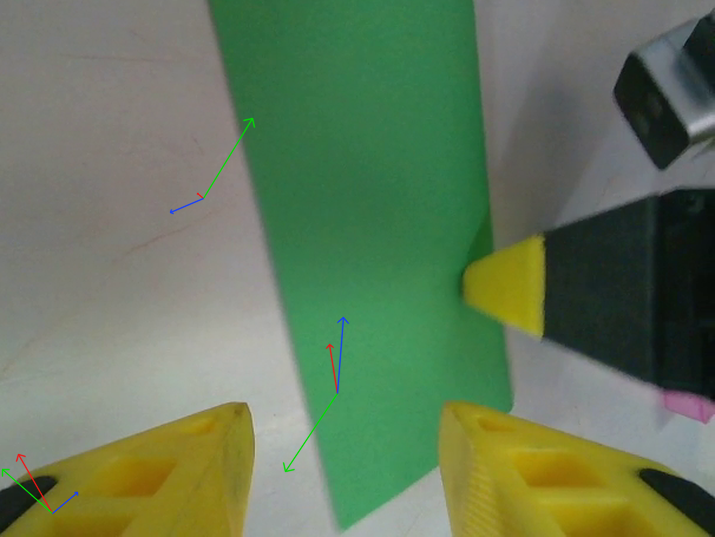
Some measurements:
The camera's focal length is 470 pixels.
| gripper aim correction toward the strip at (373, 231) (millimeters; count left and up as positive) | (-10, 8) |
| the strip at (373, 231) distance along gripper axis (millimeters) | 80 |
